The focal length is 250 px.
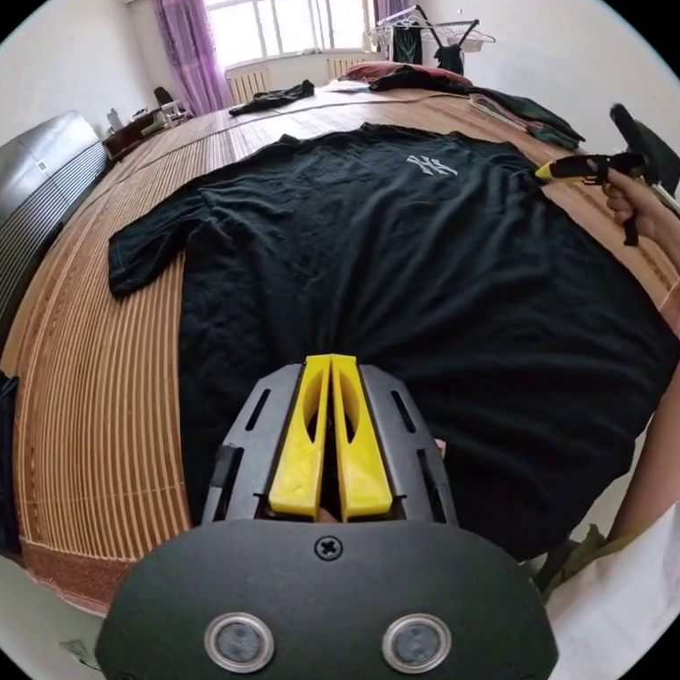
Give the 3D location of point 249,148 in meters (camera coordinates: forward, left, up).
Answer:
(0.511, 0.221, 0.490)

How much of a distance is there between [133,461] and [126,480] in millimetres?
22

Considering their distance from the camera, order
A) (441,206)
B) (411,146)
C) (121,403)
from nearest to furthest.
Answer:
(121,403) → (441,206) → (411,146)

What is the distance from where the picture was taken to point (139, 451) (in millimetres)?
175

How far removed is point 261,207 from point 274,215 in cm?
3.3

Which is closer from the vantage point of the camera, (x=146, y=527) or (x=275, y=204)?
(x=146, y=527)

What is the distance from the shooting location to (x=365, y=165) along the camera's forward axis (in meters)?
0.382

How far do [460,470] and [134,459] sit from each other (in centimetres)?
28.6

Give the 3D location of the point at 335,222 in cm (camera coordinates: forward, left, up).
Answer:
(29.6, 0.5, 14.7)

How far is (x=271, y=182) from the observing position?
37.1 cm

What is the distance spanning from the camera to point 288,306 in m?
0.237

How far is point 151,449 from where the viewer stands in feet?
0.579

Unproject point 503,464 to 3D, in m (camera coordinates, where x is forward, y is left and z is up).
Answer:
(0.157, -0.130, -0.094)

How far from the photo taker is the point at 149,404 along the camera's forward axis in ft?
0.652

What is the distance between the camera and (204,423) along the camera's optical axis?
182mm

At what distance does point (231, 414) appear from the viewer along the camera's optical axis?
0.186 m

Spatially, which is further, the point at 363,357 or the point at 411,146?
the point at 411,146

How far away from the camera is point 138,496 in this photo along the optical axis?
0.153 meters

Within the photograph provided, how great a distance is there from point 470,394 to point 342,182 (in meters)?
0.345

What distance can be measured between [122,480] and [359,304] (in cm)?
28.7

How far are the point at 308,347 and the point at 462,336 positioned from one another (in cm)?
13.6

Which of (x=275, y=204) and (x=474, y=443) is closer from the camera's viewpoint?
(x=474, y=443)

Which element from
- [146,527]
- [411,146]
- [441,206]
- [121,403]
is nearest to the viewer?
[146,527]
